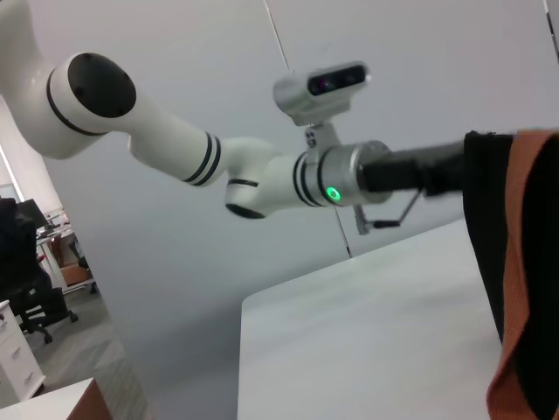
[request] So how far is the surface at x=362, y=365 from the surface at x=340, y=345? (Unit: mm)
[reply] 57 millimetres.
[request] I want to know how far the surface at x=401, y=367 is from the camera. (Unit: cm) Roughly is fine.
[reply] 46 centimetres.
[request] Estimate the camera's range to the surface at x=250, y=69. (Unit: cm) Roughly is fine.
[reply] 81 centimetres.
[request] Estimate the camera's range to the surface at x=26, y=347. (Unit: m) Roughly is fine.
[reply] 2.74 metres.
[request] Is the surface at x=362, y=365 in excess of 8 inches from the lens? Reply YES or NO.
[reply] YES.
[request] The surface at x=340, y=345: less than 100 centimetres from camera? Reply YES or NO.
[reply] YES.
